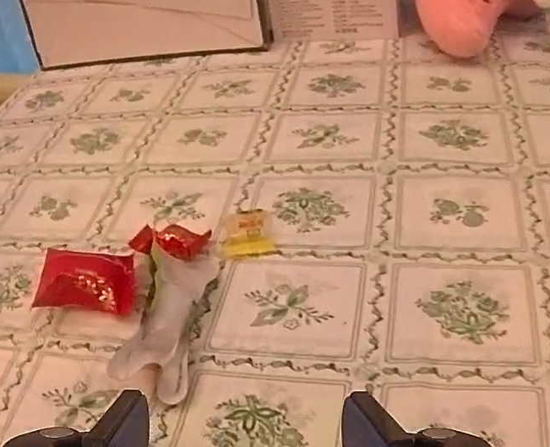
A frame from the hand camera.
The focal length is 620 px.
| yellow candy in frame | yep |
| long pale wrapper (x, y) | (169, 329) |
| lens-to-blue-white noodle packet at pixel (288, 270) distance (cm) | not found |
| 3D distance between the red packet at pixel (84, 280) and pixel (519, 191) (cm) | 29.4 |
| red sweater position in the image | not in frame |
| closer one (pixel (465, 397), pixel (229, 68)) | pixel (465, 397) |
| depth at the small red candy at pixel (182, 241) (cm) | 40.0 |
